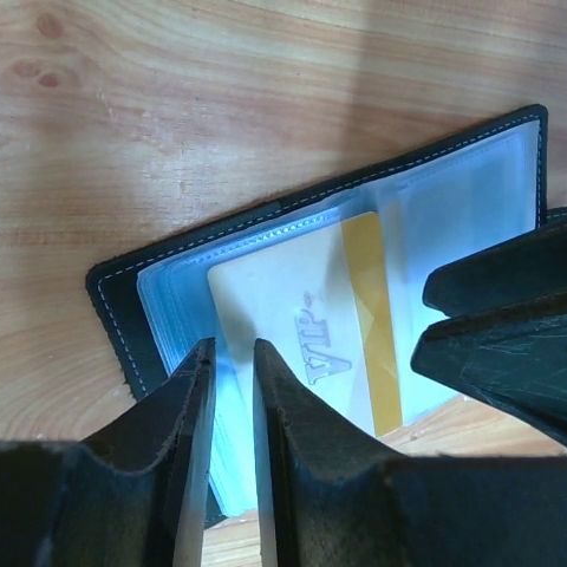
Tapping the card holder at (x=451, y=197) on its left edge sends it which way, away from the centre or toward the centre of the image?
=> Away from the centre
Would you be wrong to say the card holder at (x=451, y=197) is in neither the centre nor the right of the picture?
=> Yes
